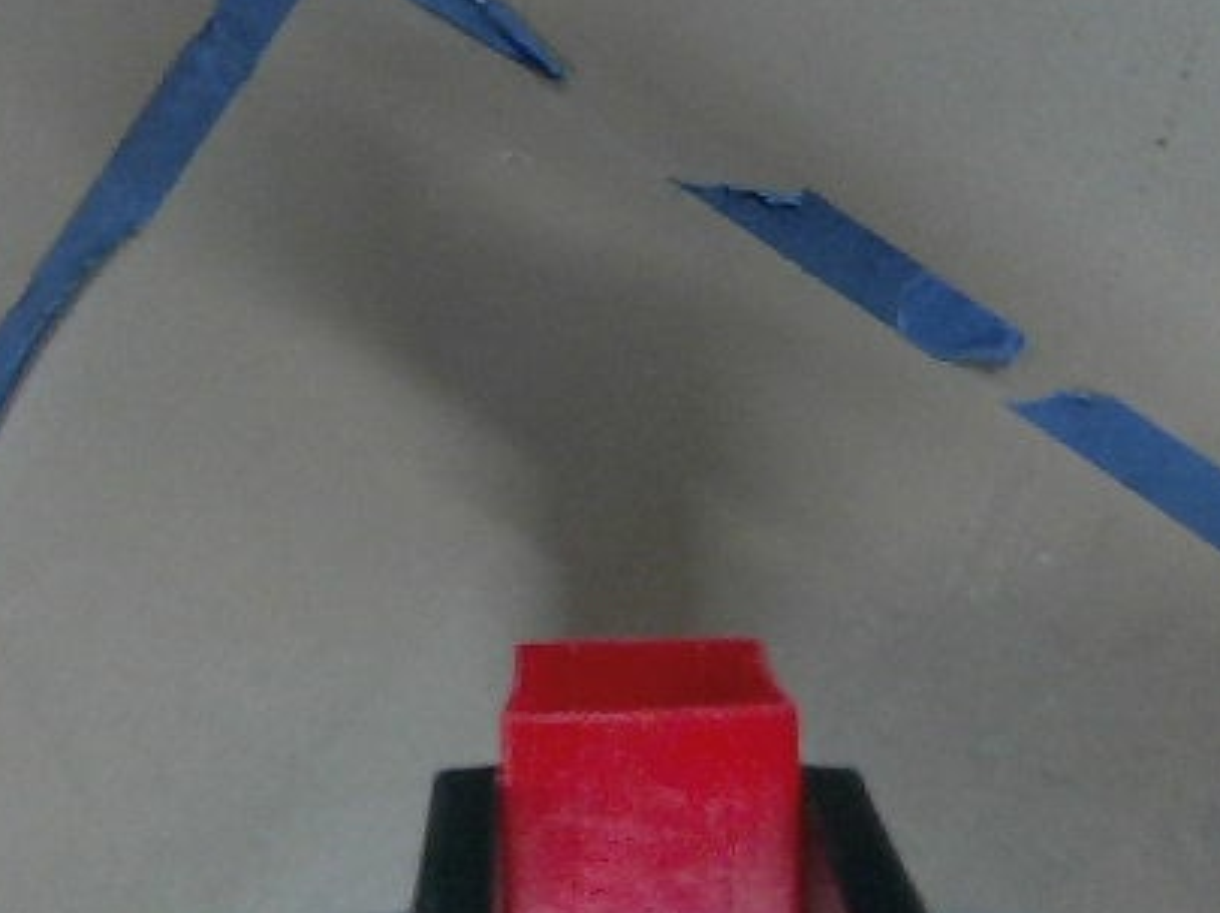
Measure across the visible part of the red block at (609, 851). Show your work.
Physical size ≈ 2.9 cm
Opposite edges: (501, 851), (799, 851)
Size in the image = 799 - 501 = 298 px
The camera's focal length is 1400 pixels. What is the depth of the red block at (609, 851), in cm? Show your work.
Distance = focal length * physical size / size in the image = 1400 * 2.9 / 298 = 13.6 cm
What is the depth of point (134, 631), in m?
0.209
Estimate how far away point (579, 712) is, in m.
0.139
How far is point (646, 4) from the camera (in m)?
0.205
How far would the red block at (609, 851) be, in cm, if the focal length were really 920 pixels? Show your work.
Distance = focal length * physical size / size in the image = 920 * 2.9 / 298 = 9.0 cm
